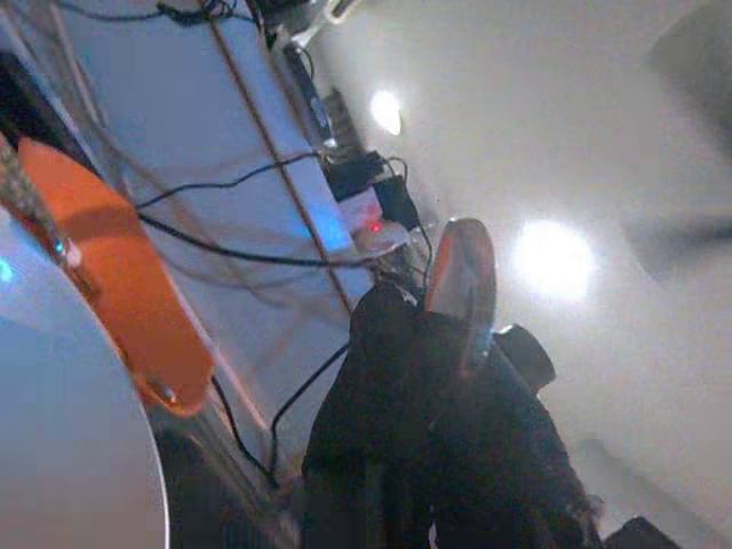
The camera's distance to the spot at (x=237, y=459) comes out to 0.531m.
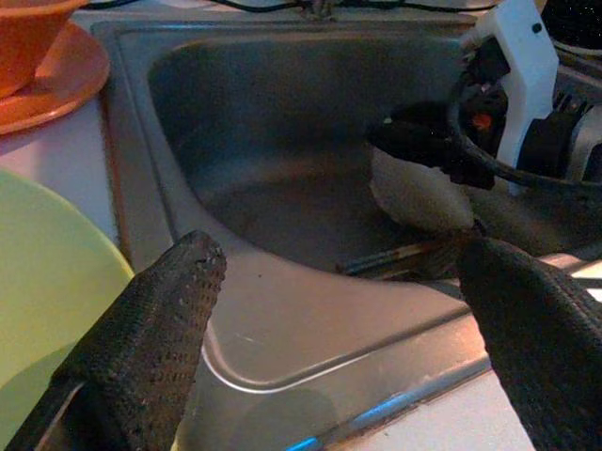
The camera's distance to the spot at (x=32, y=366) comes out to 0.116m.
